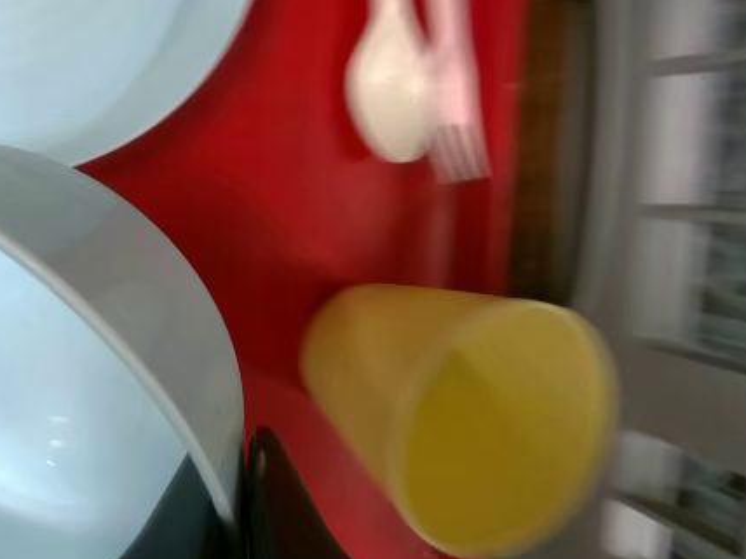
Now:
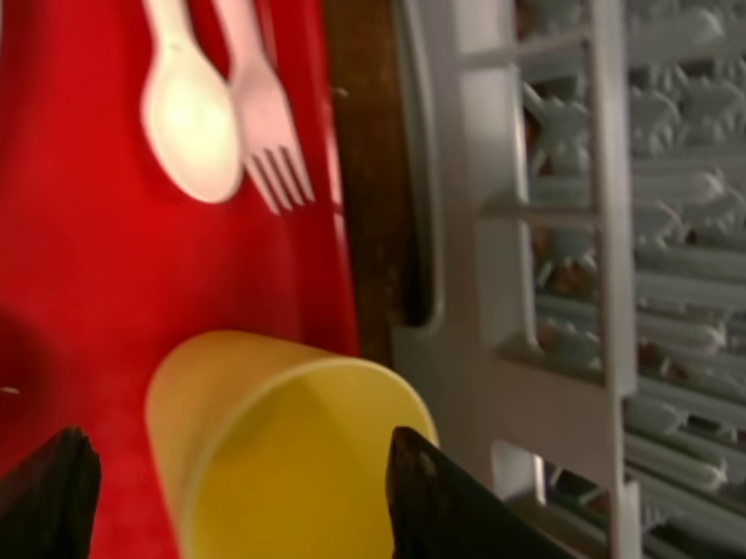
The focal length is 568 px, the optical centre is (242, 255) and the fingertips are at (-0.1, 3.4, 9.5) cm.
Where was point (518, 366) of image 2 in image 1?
[665, 355]
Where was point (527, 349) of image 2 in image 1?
[675, 342]
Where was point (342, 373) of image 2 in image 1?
[531, 319]
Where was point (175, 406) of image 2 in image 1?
[357, 350]
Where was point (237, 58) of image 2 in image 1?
[445, 35]
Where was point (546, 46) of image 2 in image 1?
out of view
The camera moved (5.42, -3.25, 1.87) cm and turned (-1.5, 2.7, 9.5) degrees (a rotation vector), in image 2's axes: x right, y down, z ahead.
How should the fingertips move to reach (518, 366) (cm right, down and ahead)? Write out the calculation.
Match in image 1: (665, 355)
Lens distortion: small
Without the rotation = (665, 355) rotated by (1.5, -2.7, -9.5) degrees = (633, 270)
Parallax in x = 633 - 518 = 115 px
Pixels from centre = 633 - 242 = 391 px
Depth = (focal length * move right - pixels from centre * move ahead) / parallax = (568 * 5.42 - 391 * 1.87) / 115 = (3078.56 - 731.17) / 115 = 2347.39 / 115 = 20.4 cm
Right of the camera = (x - centre x) * depth / focal length = (518 - 242) * 20.4 / 568 = 9.9 cm
Down from the camera = (y - centre y) * depth / focal length = (366 - 255) * 20.4 / 568 = 4.0 cm
From the fingertips = (right, down, depth) - fingertips = (9.9, 4.0, 20.4) - (-0.1, 3.4, 9.5) = (10.0, 0.6, 10.9) cm
Between the fingers? no
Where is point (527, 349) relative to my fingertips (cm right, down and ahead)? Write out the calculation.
Match in image 1: (675, 342)
Lens distortion: small
Without the rotation = (675, 342) rotated by (1.5, -2.7, -9.5) degrees = (640, 256)
Parallax in x = 640 - 527 = 113 px
Pixels from centre = 640 - 242 = 398 px
Depth = (focal length * move right - pixels from centre * move ahead) / parallax = (568 * 5.42 - 398 * 1.87) / 113 = (3078.56 - 744.26) / 113 = 2334.3 / 113 = 20.7 cm
Right of the camera = (x - centre x) * depth / focal length = (527 - 242) * 20.7 / 568 = 10.4 cm
Down from the camera = (y - centre y) * depth / focal length = (349 - 255) * 20.7 / 568 = 3.4 cm
From the fingertips = (right, down, depth) - fingertips = (10.4, 3.4, 20.7) - (-0.1, 3.4, 9.5) = (10.5, 0.0, 11.2) cm
Between the fingers? no
